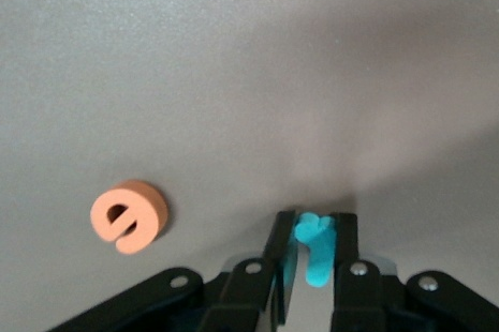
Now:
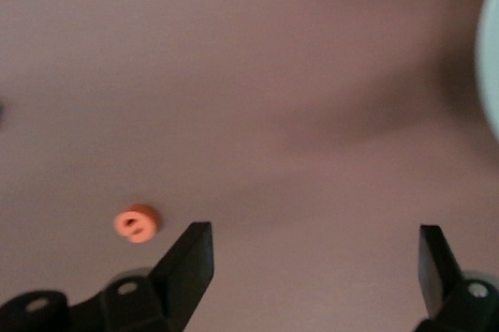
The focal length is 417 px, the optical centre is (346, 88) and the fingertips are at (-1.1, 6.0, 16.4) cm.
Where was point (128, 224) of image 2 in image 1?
[115, 217]
